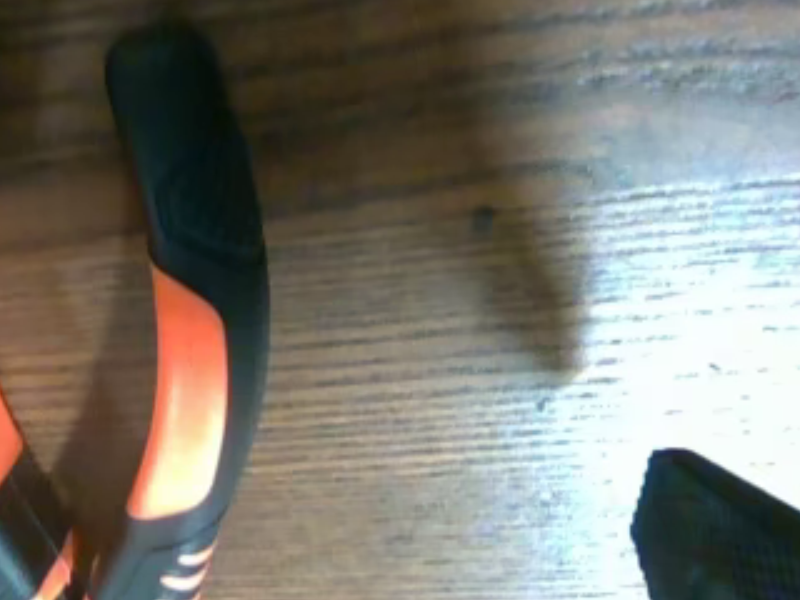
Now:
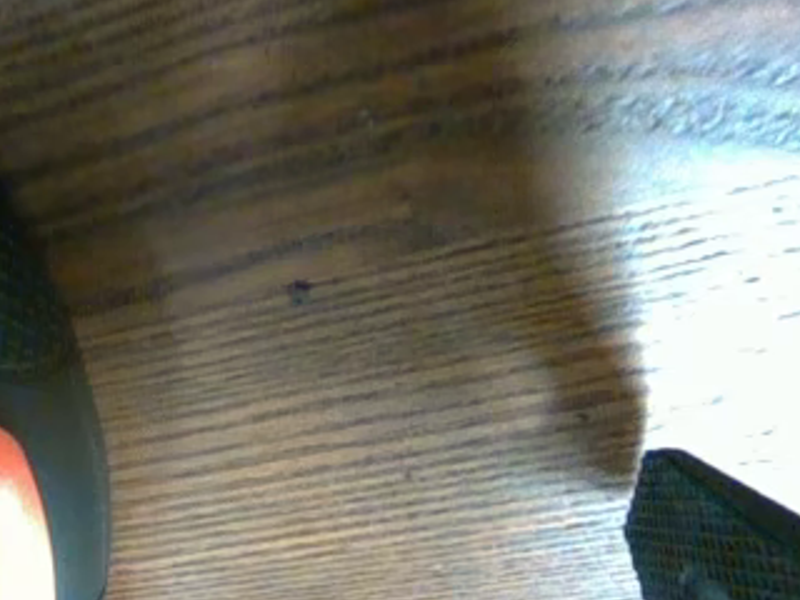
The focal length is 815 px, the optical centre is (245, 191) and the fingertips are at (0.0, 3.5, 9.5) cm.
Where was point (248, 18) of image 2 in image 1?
out of view
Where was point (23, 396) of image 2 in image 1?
[233, 281]
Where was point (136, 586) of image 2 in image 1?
[252, 489]
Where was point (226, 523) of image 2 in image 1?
[355, 435]
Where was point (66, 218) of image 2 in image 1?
[277, 119]
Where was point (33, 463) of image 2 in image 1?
[228, 346]
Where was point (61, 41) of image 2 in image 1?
out of view
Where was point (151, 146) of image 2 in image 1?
[375, 59]
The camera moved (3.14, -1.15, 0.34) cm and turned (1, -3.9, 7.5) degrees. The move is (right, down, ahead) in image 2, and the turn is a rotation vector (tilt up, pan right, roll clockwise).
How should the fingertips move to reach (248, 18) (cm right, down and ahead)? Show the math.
Same point in image 1: out of view, so can't triangulate
Depth by eye ≈ 8.8 cm
Right of the camera = (x - centre x) * depth / focal length = (248 - 245) * 8.8 / 815 = 0.0 cm
Down from the camera = (y - centre y) * depth / focal length = (18 - 191) * 8.8 / 815 = -1.9 cm
From the fingertips = (right, down, depth) - fingertips = (0.0, -1.9, 8.8) - (0.0, 3.5, 9.5) = (0.0, -5.4, -0.7) cm
Would closing now pinch that exact spot? no
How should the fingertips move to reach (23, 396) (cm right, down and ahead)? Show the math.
Same point in image 1: (233, 281)
Lens distortion: small
With the camera's turn undone = (233, 281) rotated by (-1, 3.9, -7.5) degrees = (301, 293)
Shift in x = 301 - 23 = 278 px
Pixels from centre = 301 - 245 = 56 px
Depth = (focal length * move right - pixels from centre * move ahead) / shift = (815 * 3.14 - 56 * 0.34) / 278 = (2559.1 - 19.04) / 278 = 2540.06 / 278 = 9.1 cm
Right of the camera = (x - centre x) * depth / focal length = (23 - 245) * 9.1 / 815 = -2.5 cm
Down from the camera = (y - centre y) * depth / focal length = (396 - 191) * 9.1 / 815 = 2.3 cm
From the fingertips = (right, down, depth) - fingertips = (-2.5, 2.3, 9.1) - (0.0, 3.5, 9.5) = (-2.5, -1.2, -0.4) cm
Would closing now pinch that exact spot? maybe
